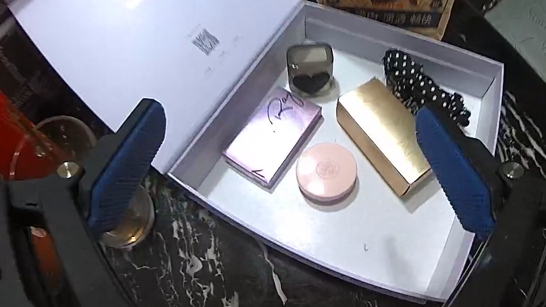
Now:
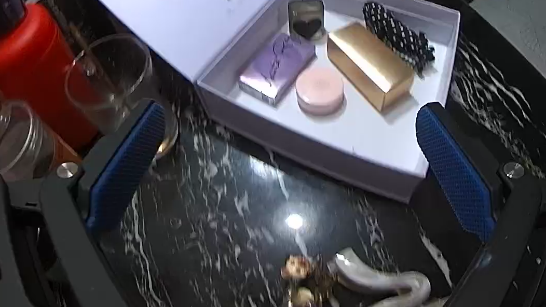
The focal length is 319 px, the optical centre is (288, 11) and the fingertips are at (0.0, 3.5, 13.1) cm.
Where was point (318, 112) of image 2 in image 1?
[324, 201]
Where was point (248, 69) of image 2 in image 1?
[236, 140]
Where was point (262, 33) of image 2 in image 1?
[253, 91]
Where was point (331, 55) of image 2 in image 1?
[342, 120]
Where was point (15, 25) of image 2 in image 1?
out of view
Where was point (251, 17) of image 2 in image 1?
[238, 76]
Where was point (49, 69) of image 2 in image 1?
out of view
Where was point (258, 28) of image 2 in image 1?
[247, 87]
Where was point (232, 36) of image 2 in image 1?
[212, 106]
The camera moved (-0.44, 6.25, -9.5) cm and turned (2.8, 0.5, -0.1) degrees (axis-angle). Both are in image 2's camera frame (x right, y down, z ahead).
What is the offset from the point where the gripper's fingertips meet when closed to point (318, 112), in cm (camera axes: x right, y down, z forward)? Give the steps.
Same point in image 1: (324, 201)
Lens distortion: too large to triangulate
Estimated depth ≈ 31.4 cm
Right of the camera ≈ 3.1 cm
Down from the camera ≈ 10.3 cm
From the fingertips = (right, down, depth) − fingertips = (3.1, 10.3, 31.4) − (0.0, 3.5, 13.1) = (3.1, 6.8, 18.3) cm
Would closing now pinch that exact spot? no
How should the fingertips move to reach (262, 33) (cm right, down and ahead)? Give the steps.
Same point in image 1: (253, 91)
Lens distortion: small
Corrected for the turn = (253, 91) rotated by (-2.8, -0.5, 0.1) degrees = (250, 108)
Shift in y = 108 − 33 = 75 px
Pixels from centre = 108 − 11 = 97 px
Depth = (focal length × move down − pixels from centre × move ahead) / shift = (319 × 6.25 − 97 × (-9.5)) / 75 = (1993.75 − (-921.5)) / 75 = 2915.25 / 75 = 38.9 cm
Right of the camera = (x − centre x) × depth / focal length = (262 − 288) × 38.9 / 319 = -3.2 cm
Down from the camera = (y − centre y) × depth / focal length = (33 − 11) × 38.9 / 319 = 2.7 cm
From the fingertips = (right, down, depth) − fingertips = (-3.2, 2.7, 38.9) − (0.0, 3.5, 13.1) = (-3.2, -0.8, 25.8) cm
Would closing now pinch that exact spot? no
